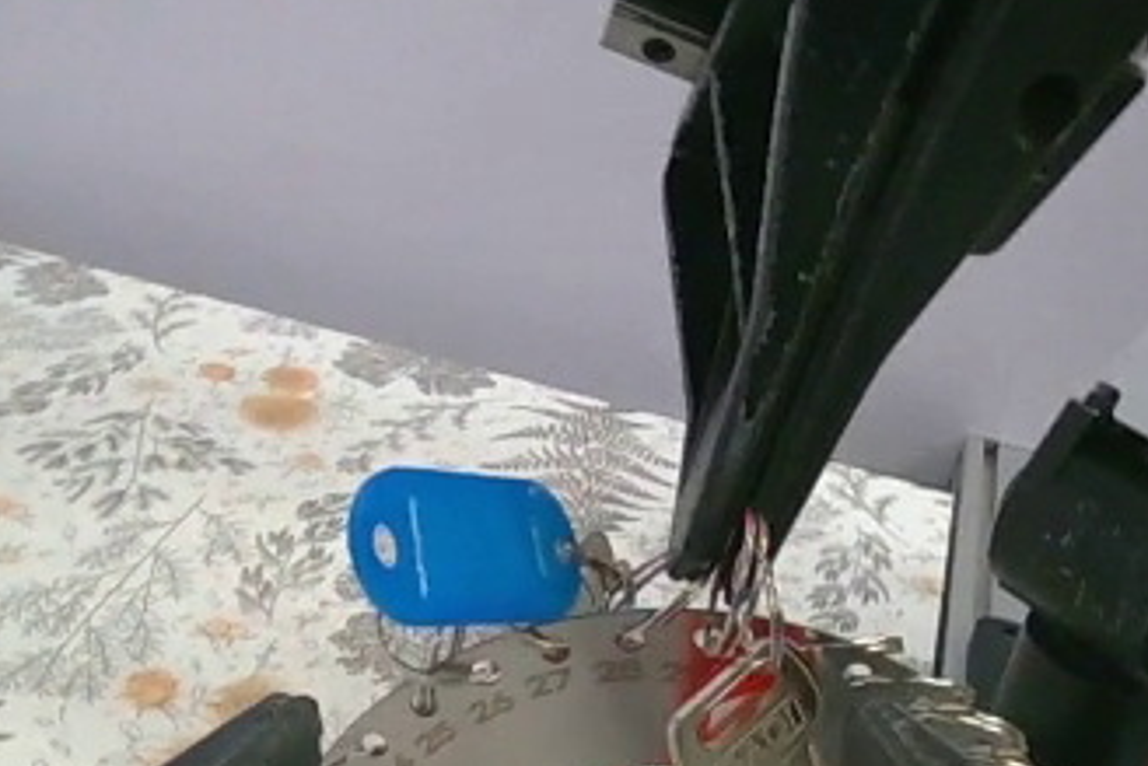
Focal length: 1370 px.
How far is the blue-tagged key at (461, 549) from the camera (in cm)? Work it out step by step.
True span ≈ 3.3 cm
Endpoints: (351, 549), (575, 549)
Span in the image = 575 − 351 = 224 px
Depth = focal length × true span ÷ span in the image = 1370 × 3.3 ÷ 224 = 20.2 cm
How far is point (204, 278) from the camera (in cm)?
88.0
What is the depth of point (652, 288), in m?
0.808
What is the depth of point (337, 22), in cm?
78.3
